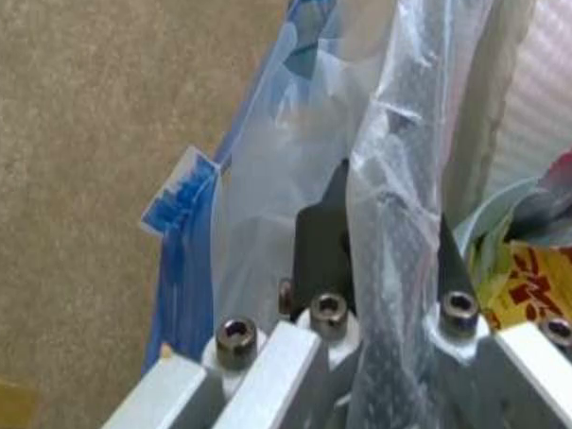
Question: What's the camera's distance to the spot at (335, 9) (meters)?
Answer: 0.162

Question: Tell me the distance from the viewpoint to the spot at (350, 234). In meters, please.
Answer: 0.109

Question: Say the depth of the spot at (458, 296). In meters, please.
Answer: 0.102

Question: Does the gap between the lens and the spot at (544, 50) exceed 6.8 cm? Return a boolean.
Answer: true

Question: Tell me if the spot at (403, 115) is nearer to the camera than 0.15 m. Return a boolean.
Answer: true

